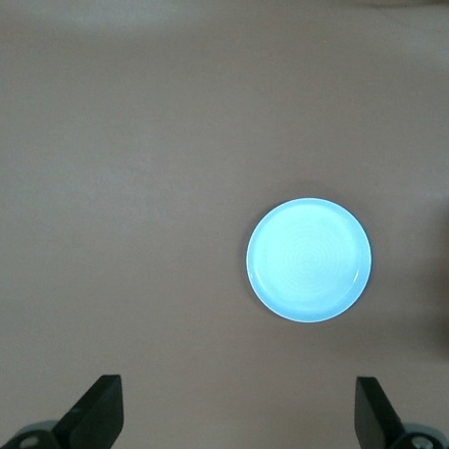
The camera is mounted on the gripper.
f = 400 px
Quick one: depth of the blue plate seen at (308, 261), in millimeters?
It's about 604 mm away.

Exercise: find the lateral displacement from the fingertips to the blue plate seen at (308, 261). (Unit: millimeters)
Should be 78 mm to the right.

